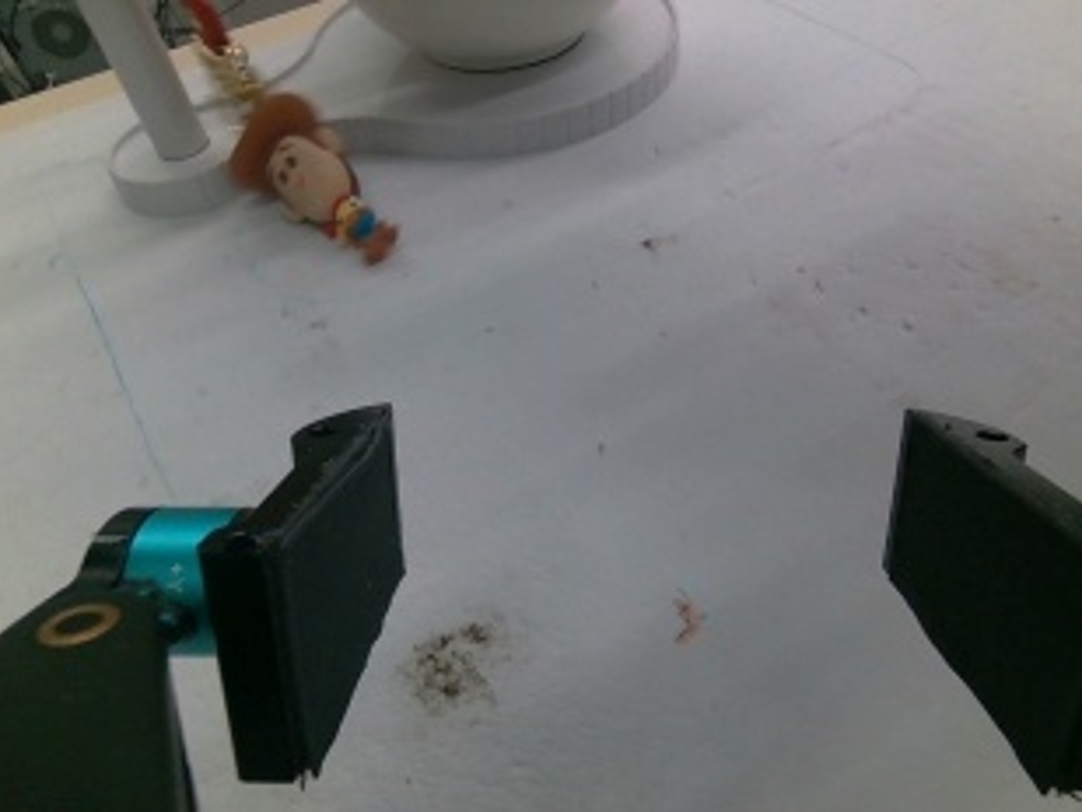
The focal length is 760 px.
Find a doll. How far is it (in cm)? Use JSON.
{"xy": [288, 166], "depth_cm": 27.0}
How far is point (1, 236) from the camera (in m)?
0.29
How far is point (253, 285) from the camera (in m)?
0.27
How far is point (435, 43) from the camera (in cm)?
30.4
